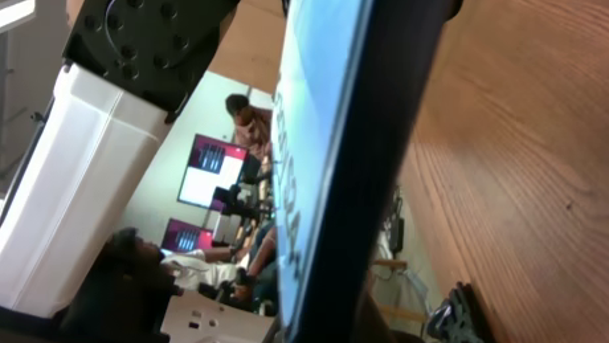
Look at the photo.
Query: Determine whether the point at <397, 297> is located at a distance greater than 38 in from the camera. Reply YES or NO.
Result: YES.
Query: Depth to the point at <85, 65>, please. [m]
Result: About 0.209 m from the camera.
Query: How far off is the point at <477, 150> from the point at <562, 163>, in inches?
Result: They're about 6.8 in apart.
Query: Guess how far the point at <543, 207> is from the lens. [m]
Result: Somewhere near 0.463 m.
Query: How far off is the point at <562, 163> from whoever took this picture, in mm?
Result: 453 mm.
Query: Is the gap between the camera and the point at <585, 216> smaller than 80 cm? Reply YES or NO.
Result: YES.
